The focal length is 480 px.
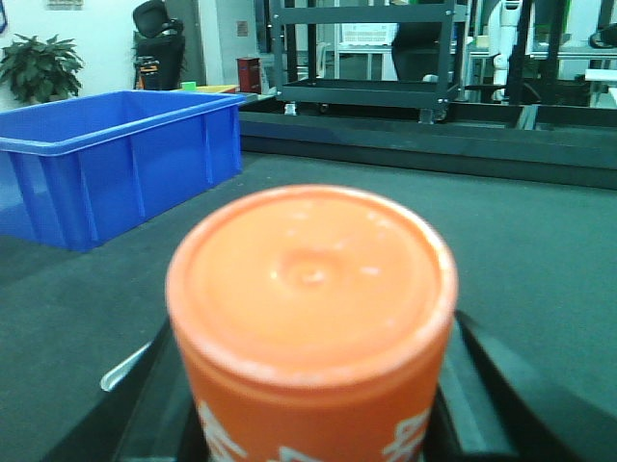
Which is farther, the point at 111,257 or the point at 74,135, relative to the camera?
the point at 74,135

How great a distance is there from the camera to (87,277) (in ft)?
2.150

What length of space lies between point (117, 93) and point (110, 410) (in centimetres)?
108.0

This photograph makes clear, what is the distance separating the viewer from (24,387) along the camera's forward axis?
1.523 feet

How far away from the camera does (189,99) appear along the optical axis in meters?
1.069

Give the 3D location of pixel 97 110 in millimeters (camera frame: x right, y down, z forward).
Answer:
(-475, -237, 1081)

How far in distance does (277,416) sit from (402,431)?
0.069 feet

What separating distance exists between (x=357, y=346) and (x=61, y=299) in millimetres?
632

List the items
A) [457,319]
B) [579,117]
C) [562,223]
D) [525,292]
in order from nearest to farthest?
[457,319]
[525,292]
[562,223]
[579,117]

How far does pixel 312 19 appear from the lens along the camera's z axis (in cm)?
177.3

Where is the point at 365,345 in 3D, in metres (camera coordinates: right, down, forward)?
(0.008, 0.019, 0.068)

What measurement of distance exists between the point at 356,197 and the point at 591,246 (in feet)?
2.381

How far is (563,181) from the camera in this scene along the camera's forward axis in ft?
3.070

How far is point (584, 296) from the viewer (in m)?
0.582

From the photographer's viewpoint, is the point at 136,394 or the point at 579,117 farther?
the point at 579,117

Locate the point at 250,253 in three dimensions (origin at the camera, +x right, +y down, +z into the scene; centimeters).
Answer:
(-1.0, 0.7, 8.3)

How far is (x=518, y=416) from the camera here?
7.2 cm

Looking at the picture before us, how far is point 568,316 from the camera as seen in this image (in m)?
0.547

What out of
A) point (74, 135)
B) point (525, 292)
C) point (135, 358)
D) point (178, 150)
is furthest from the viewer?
point (74, 135)

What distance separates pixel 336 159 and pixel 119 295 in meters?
0.647

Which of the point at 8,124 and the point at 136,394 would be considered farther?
the point at 8,124

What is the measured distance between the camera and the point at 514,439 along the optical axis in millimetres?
73

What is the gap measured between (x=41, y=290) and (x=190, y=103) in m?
0.574
